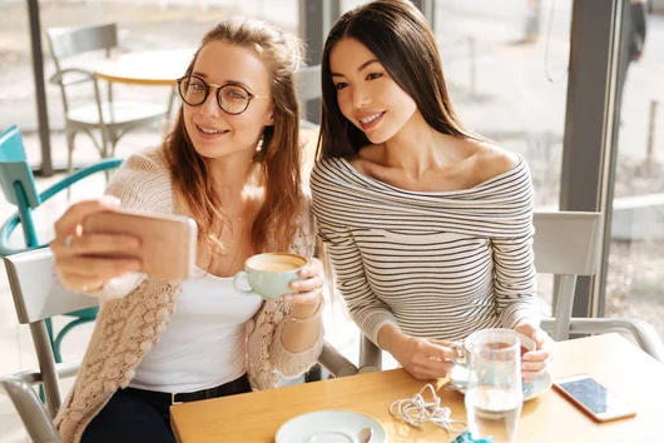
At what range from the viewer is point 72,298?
1.76 m

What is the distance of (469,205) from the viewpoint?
175 centimetres

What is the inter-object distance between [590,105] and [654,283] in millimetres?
553

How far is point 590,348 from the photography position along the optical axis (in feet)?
5.17

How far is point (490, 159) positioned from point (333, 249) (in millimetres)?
376

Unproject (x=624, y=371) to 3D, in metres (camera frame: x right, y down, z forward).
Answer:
(0.50, 0.26, 1.49)

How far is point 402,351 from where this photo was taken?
5.06 ft

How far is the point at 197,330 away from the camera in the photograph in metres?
1.69

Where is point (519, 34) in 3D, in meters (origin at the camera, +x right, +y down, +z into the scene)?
(0.68, -0.68, 3.16)

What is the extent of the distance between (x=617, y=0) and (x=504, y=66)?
0.93m

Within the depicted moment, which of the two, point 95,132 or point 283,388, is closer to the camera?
point 283,388

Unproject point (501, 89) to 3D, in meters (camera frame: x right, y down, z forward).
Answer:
(0.66, -0.51, 3.36)

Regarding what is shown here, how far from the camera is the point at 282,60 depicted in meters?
1.78

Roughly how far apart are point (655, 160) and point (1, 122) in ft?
13.5

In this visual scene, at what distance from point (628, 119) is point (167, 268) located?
1731mm

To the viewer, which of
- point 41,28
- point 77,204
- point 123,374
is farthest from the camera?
point 41,28

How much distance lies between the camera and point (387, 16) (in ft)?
5.55

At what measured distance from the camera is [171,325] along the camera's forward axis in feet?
5.52

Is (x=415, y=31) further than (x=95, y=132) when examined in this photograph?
No

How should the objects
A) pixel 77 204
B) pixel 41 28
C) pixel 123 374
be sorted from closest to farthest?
pixel 77 204 < pixel 123 374 < pixel 41 28

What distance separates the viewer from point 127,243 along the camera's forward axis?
1.16 metres

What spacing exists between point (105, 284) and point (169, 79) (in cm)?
268

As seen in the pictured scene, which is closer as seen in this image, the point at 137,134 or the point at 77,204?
the point at 77,204
